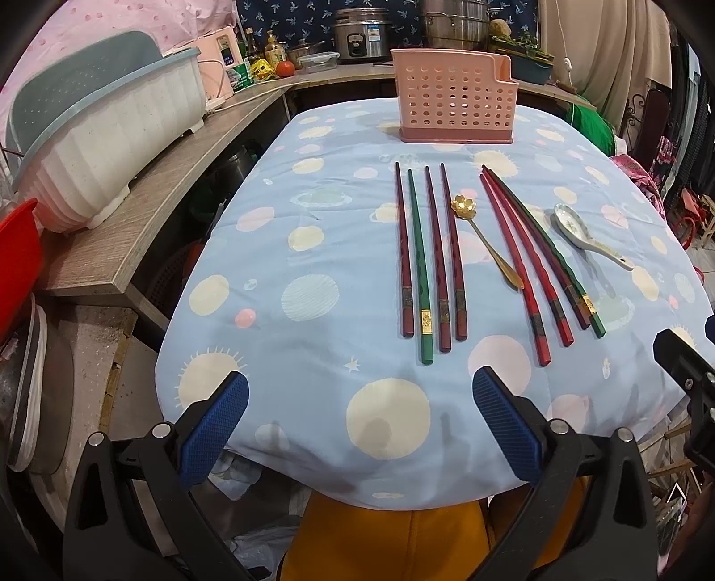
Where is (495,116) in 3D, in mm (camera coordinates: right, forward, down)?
(204, 312, -257)

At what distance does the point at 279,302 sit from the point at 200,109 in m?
0.47

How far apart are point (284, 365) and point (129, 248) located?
7.65 inches

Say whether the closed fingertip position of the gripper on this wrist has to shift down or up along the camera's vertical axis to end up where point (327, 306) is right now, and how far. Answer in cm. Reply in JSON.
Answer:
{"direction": "up", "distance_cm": 2.2}

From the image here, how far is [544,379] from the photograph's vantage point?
14.9cm

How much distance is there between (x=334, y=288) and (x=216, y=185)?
57.3 cm

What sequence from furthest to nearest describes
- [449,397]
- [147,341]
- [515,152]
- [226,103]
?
[226,103] → [515,152] → [147,341] → [449,397]

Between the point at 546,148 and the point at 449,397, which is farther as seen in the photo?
the point at 546,148

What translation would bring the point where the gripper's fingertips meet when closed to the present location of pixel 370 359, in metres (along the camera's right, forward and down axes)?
(0.008, 0.050, 0.012)

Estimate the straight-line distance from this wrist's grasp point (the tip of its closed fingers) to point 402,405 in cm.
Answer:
5.4

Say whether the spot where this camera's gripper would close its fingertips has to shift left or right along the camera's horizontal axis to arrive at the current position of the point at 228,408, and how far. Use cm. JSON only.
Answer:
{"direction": "left", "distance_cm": 5.0}

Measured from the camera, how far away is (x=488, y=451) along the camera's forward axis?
132 millimetres

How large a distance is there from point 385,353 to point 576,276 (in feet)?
0.61

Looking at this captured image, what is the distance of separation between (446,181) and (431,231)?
88mm

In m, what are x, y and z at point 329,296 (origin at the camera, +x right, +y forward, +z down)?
(-0.023, 0.214, 0.006)

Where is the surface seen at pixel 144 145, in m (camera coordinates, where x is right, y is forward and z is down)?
(-0.331, 0.284, -0.223)

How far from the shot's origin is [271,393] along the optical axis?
0.17 metres

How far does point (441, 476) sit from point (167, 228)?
78.9 cm

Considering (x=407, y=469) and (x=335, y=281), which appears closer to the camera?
(x=407, y=469)

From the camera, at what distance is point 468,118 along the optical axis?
318 mm

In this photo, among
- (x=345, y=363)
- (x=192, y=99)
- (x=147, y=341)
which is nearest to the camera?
(x=345, y=363)

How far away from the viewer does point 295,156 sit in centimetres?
37.6

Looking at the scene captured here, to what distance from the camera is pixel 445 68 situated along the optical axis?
26.1cm

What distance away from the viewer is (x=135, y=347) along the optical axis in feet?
0.82

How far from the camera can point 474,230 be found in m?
0.24

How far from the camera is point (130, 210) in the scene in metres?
0.25

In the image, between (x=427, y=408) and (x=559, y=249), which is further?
(x=559, y=249)
